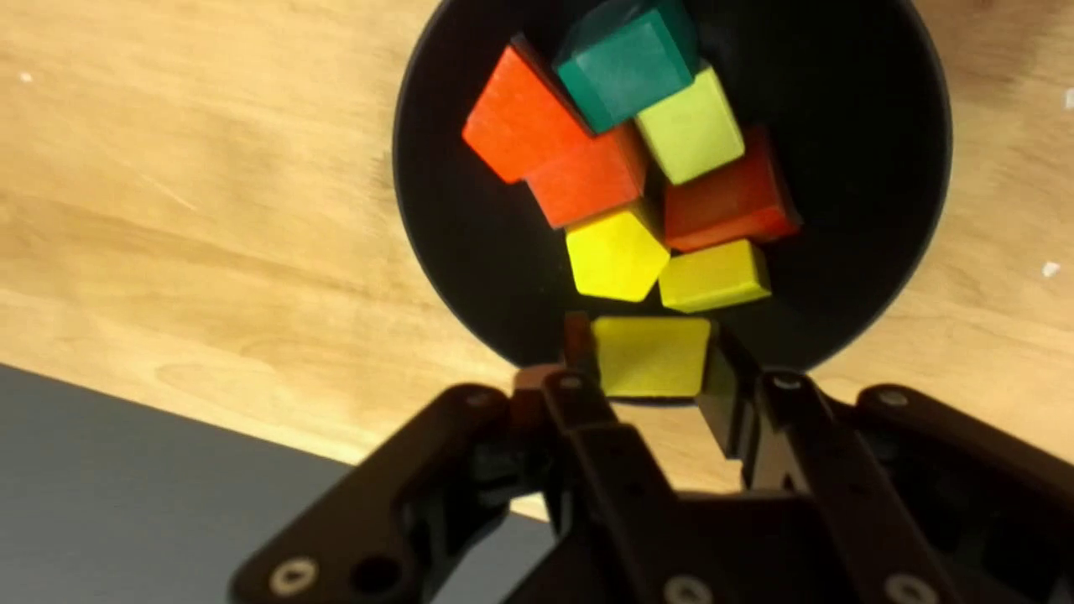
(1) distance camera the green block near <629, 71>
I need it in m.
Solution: Approx. 0.193 m.
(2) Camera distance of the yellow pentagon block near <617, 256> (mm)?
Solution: Approx. 234 mm.
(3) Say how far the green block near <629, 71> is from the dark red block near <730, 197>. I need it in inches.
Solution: Approx. 2.3 in.
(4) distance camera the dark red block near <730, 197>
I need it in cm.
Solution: Approx. 21.8 cm.
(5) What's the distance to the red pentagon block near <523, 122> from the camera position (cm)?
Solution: Approx. 20.5 cm.
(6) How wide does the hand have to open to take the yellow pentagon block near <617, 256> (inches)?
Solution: Approx. 1.4 in.
